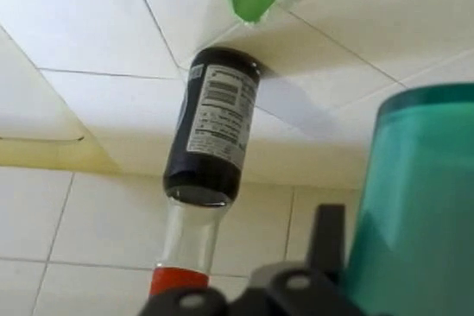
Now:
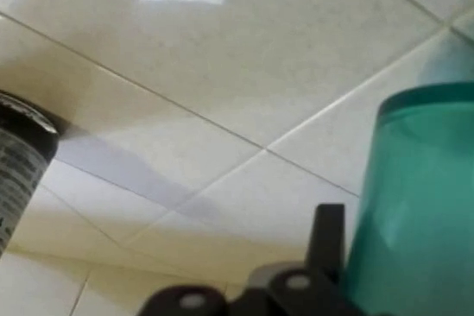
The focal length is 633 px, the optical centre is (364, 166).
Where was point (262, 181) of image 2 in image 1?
[380, 103]
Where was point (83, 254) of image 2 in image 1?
hidden
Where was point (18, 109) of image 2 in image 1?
[246, 60]
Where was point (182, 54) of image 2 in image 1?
[384, 30]
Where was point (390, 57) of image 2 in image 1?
out of view
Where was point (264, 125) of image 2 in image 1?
[406, 68]
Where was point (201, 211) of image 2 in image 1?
[319, 127]
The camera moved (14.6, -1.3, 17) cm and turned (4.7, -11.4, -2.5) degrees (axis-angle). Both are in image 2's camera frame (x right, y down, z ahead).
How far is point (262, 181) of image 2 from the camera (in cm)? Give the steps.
Match in image 1: (380, 103)
Lens distortion: small
Corrected for the turn = (380, 103) rotated by (-4.7, 11.4, 2.5) degrees = (510, 158)
Disparity in x = 510 - 262 = 248 px
Pixels from centre = 510 - 364 = 146 px
Depth = (focal length · move right - pixels from centre · move ahead) / disparity = (633 · 14.6 - 146 · 17) / 248 = (9241.8 - 2482) / 248 = 6759.8 / 248 = 27.3 cm
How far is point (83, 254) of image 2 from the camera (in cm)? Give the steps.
Match in image 1: hidden, so can't triangulate
Depth by eye ≈ 44.6 cm
